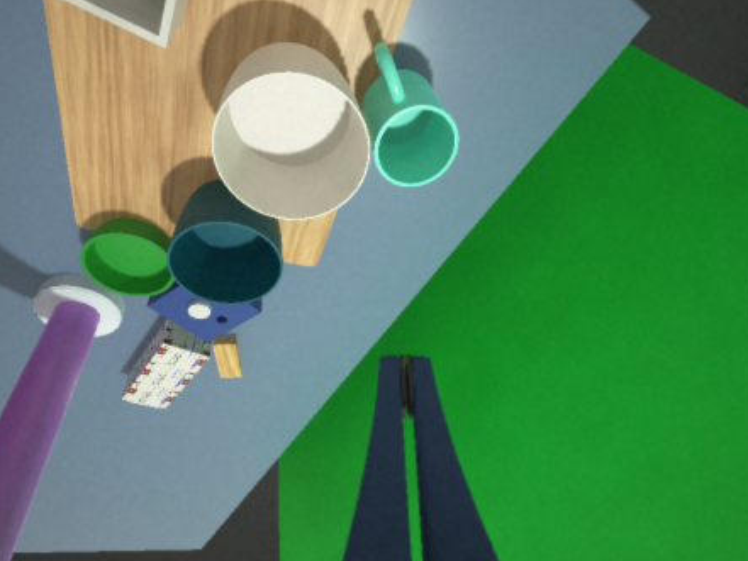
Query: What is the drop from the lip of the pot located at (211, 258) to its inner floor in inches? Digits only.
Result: 3
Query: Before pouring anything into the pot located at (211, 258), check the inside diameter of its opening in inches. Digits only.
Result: 4
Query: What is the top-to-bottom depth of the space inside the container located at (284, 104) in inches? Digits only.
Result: 3
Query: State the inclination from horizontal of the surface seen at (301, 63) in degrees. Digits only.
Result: 89
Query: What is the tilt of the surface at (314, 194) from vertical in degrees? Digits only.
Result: 2
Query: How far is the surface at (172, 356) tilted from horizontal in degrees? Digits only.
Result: 1
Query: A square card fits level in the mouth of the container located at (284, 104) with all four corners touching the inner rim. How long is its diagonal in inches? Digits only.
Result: 5
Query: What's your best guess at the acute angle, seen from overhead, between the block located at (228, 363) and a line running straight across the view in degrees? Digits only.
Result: 83
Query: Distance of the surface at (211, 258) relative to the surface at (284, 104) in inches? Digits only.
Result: 7
